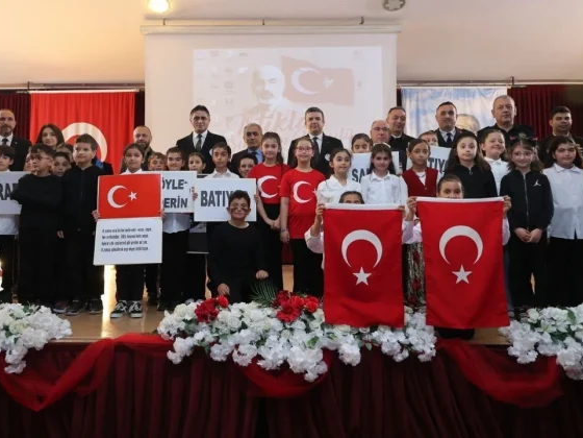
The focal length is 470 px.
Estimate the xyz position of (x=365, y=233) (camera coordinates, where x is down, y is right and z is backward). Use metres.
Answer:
(0.08, 0.43, -2.81)

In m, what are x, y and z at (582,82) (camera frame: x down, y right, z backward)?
(-2.50, 5.33, -9.12)

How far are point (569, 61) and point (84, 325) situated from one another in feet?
27.6

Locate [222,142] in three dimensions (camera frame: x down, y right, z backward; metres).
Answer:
(-0.68, -0.62, -4.20)

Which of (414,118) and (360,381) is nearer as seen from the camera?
(360,381)

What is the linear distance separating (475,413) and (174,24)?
18.9 ft

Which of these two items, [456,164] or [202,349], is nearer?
[202,349]

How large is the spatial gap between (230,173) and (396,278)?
1.87 m

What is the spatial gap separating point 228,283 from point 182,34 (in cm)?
429

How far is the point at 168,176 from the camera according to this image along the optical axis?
3707mm

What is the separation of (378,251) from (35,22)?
5887 mm

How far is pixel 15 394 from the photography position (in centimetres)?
250

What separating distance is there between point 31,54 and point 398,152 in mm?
6232

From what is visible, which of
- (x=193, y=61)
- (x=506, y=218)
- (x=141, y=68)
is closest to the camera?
(x=506, y=218)

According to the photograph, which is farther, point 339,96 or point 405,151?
point 339,96

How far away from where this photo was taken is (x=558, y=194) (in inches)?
147

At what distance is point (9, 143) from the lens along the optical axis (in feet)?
15.4

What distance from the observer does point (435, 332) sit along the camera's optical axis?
2978 mm

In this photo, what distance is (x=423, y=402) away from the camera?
2703 millimetres

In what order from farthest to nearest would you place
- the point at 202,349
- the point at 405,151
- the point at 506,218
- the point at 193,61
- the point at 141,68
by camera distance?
1. the point at 141,68
2. the point at 193,61
3. the point at 405,151
4. the point at 506,218
5. the point at 202,349

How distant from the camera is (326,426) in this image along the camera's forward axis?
264 centimetres

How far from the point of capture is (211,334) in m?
2.60

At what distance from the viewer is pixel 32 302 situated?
11.9 ft
